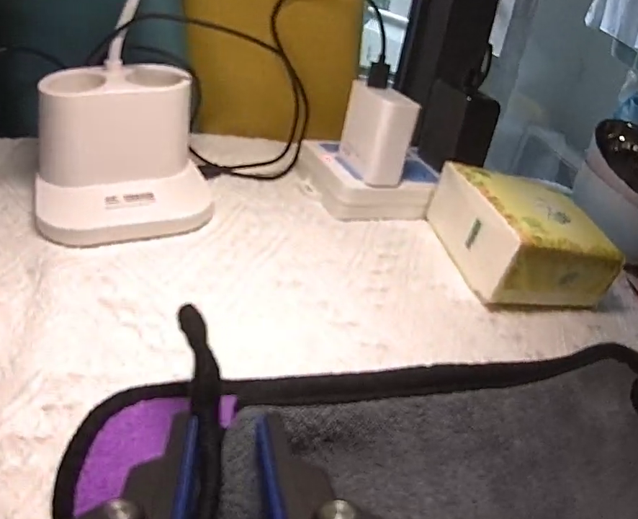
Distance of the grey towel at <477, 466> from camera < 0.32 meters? yep
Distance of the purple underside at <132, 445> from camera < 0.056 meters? nope
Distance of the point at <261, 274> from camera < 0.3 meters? yep
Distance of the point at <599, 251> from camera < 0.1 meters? nope
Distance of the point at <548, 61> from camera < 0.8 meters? nope
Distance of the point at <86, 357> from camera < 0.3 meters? yep
